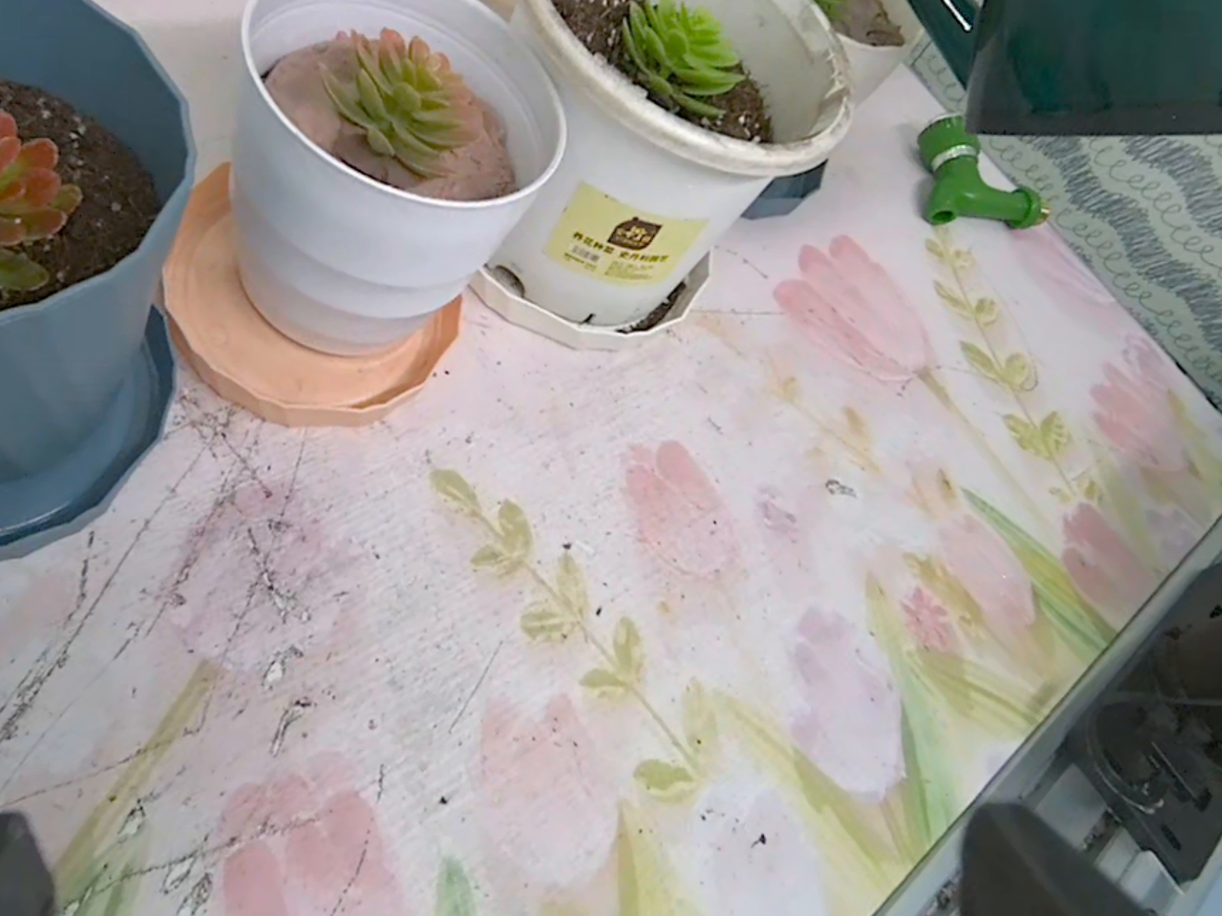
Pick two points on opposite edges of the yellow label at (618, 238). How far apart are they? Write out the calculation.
True size ≈ 6.4 cm
Edge pixels: (560, 220), (687, 260)
Apparent size = √((687 - 560)² + (260 - 220)²) = 133 px
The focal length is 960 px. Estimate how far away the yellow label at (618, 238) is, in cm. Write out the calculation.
Distance = focal length × true size / apparent size = 960 × 6.4 / 133 = 46.2 cm
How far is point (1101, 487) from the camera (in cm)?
57.9
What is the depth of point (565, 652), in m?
0.393
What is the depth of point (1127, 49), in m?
0.369
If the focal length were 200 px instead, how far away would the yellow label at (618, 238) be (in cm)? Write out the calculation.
Distance = focal length × true size / apparent size = 200 × 6.4 / 133 = 9.6 cm
